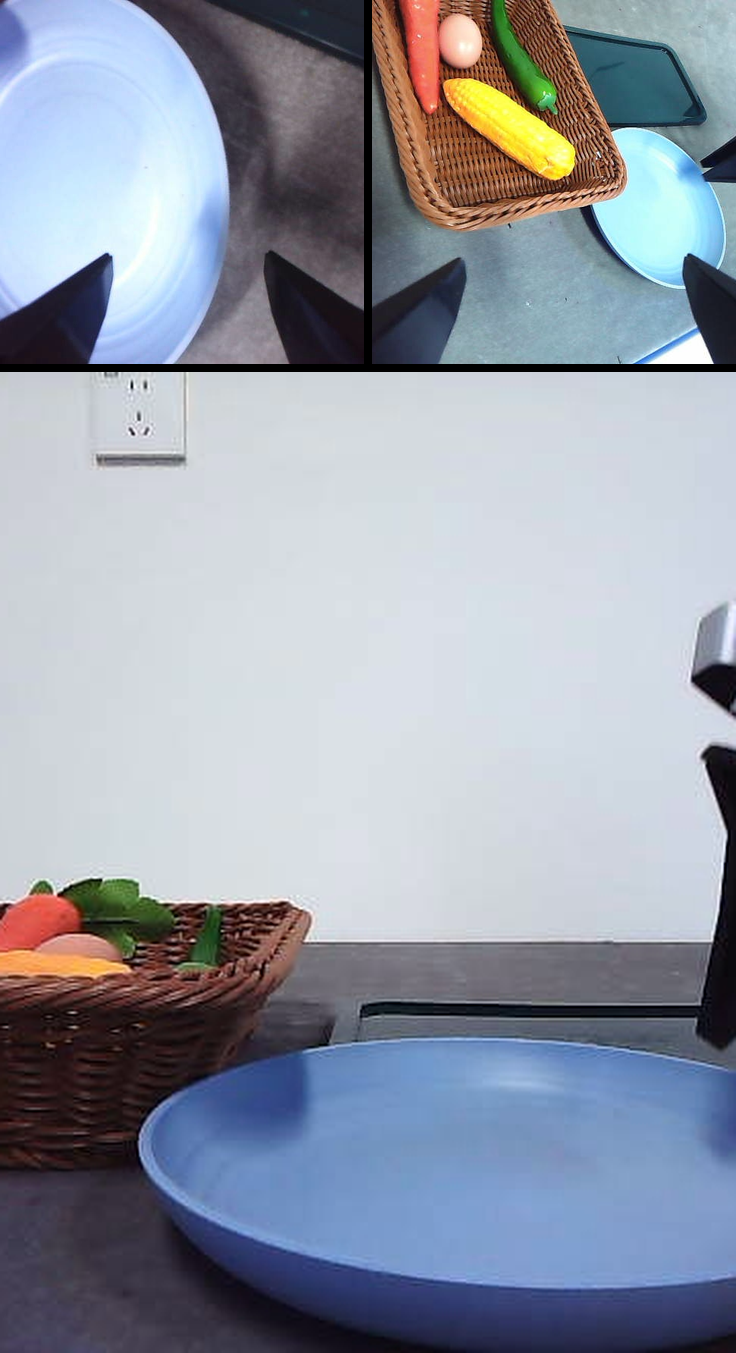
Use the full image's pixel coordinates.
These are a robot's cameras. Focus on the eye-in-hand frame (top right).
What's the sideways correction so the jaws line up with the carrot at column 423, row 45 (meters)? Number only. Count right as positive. -0.139
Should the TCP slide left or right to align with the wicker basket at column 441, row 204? left
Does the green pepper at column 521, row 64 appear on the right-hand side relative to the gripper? no
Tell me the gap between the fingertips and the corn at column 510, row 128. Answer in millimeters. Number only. 208
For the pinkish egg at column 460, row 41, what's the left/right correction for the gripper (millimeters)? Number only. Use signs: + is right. -112
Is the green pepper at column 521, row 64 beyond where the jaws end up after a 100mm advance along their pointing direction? yes
